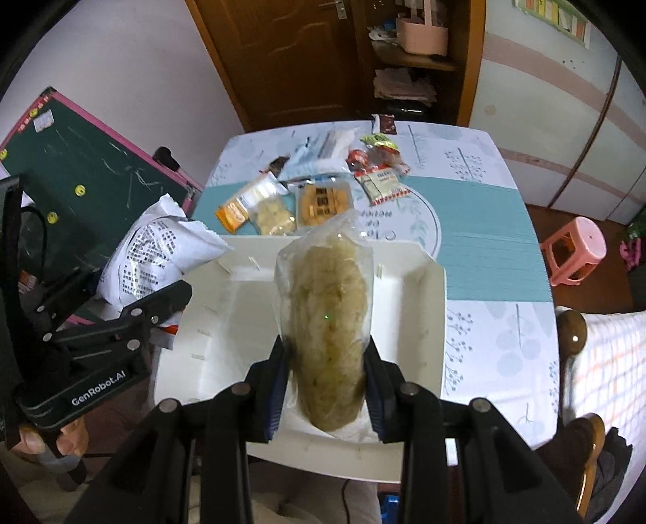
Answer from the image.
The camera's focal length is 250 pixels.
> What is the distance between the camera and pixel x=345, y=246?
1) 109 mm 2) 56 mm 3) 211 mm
1) 109 mm
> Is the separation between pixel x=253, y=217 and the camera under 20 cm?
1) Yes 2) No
2) No
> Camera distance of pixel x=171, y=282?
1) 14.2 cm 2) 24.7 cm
1) 14.2 cm
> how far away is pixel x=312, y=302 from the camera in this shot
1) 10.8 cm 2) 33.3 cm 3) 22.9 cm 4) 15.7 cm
1) 10.8 cm
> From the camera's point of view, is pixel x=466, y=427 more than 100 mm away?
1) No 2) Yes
1) No
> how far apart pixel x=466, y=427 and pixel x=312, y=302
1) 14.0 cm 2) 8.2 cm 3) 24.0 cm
2) 8.2 cm
